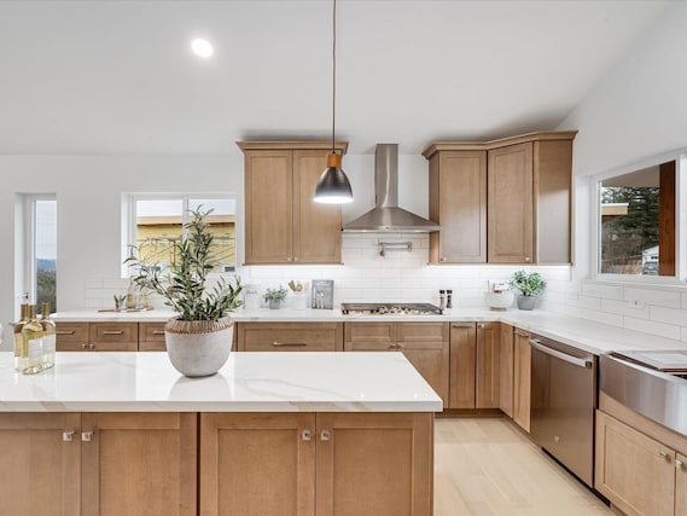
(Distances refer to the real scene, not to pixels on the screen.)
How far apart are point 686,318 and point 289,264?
2944mm

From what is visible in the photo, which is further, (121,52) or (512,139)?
(512,139)

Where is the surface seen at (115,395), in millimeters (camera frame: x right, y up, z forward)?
(-824, -497, 1439)

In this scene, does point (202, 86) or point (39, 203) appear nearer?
point (202, 86)

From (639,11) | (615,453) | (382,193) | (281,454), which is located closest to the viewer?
(281,454)

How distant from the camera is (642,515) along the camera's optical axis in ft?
6.45

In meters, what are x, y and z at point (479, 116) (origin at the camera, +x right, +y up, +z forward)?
(1.22, 1.26, 3.53)

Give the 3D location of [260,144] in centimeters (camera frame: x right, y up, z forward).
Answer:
(-77, 106, 370)

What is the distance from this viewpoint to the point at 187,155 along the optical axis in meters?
4.03

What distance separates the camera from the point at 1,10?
2.62 metres

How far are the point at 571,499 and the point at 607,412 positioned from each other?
1.99 ft

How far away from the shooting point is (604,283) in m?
3.11

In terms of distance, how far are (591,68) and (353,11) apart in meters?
1.90

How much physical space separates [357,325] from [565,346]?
5.24 feet

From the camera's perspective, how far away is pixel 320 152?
3722 mm

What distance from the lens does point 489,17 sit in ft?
8.66

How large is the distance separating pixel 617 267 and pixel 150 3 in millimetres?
3868

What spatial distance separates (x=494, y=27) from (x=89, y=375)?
3127 millimetres

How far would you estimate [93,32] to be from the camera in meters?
2.73

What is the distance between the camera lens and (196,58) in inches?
115

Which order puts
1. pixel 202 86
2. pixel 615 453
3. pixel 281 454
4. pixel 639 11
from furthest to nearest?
pixel 202 86, pixel 639 11, pixel 615 453, pixel 281 454

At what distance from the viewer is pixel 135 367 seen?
5.88ft
